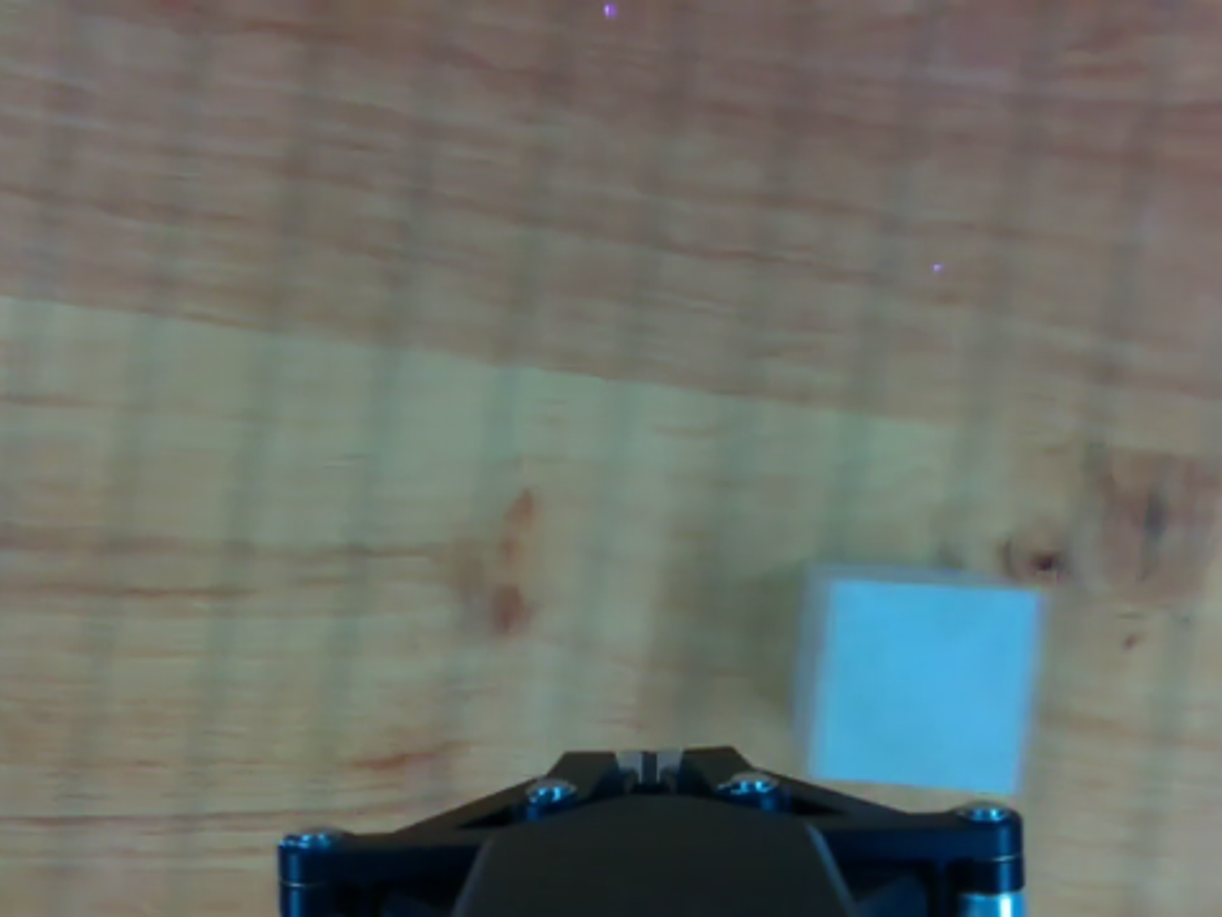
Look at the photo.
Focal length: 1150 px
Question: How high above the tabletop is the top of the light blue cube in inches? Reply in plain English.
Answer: Its top is 2.4 in up.

